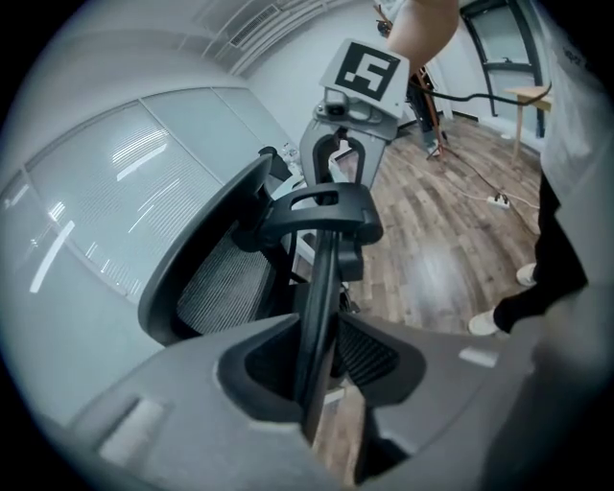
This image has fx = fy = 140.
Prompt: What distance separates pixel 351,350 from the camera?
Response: 0.09 meters

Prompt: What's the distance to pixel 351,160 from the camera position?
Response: 2.90 meters

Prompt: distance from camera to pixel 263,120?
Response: 2.17 meters

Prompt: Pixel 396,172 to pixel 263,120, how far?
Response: 2.55 meters

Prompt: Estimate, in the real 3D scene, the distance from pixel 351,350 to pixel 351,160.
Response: 3.55 meters

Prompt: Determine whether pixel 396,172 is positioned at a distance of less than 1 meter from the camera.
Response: no

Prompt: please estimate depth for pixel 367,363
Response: 0.07 meters

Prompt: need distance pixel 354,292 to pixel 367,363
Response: 1.19 meters

